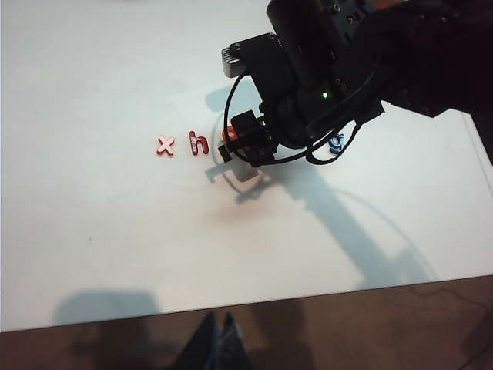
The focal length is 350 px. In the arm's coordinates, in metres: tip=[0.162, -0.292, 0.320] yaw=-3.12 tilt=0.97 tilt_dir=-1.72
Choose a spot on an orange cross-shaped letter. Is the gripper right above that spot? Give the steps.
Orange cross-shaped letter: pixel (166, 144)
Going straight down, the gripper lands at: (157, 348)
Gap right in the picture ≈ -0.031 m, ignoring height (the point only appears right of the landing spot because of the viewpoint)
Gap up in the picture ≈ 0.222 m
Picture right, in the arm's axes = (cos(yaw), sin(yaw)) = (cos(-3.12), sin(-3.12)) = (-1.000, -0.022)
Picture up, in the arm's axes = (-sin(yaw), cos(yaw)) = (0.022, -1.000)
Move = gap right * picture right + gap up * picture up = -0.031 * (-1.000, -0.022) + 0.222 * (0.022, -1.000) = (0.036, -0.221) m
New position = tip + move = (0.162, -0.292) + (0.036, -0.221) = (0.198, -0.513) m
Length of the move = sqrt(0.036^2 + (-0.221)^2) = 0.224 m
Lined up (within 0.02 m)? 0.224 >= 0.02, so no
